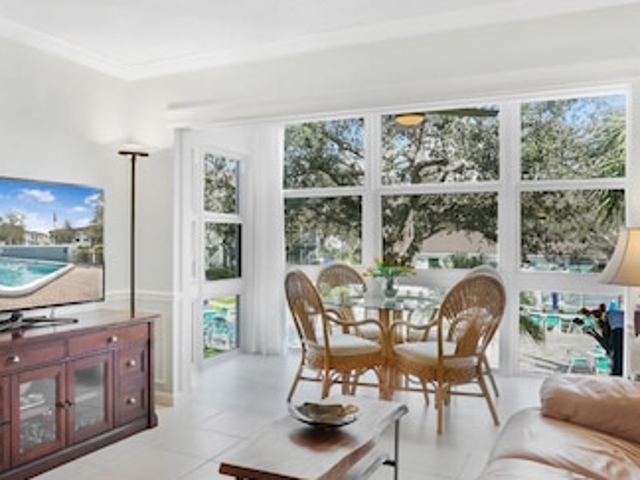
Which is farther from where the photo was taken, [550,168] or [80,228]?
[550,168]

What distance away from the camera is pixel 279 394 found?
4.85 metres

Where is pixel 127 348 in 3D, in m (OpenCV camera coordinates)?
(-1.26, 0.71, 3.73)

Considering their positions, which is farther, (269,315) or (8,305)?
(269,315)

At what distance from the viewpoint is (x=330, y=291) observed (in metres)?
5.71

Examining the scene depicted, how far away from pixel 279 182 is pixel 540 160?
246 centimetres

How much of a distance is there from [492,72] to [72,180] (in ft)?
9.36

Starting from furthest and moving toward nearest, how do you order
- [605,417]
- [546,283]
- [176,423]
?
[546,283] → [176,423] → [605,417]

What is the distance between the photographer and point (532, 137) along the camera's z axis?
5.50 meters

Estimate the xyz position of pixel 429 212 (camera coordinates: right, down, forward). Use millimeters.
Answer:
(1013, -266, 5860)

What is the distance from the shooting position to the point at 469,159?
573 centimetres

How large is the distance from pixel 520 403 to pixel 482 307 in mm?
1031

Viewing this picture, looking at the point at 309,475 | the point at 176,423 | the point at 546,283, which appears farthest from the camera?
the point at 546,283

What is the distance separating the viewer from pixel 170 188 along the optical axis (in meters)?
4.48

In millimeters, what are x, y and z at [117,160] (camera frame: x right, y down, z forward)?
(-1595, -620, 4483)

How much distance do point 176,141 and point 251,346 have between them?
2.71 metres

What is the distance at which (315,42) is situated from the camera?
158 inches

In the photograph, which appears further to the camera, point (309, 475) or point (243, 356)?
point (243, 356)

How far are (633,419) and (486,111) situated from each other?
3480 millimetres

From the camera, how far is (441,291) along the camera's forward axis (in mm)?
5732

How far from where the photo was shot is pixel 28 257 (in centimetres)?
332

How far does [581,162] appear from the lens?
537cm

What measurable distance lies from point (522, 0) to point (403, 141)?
245 centimetres
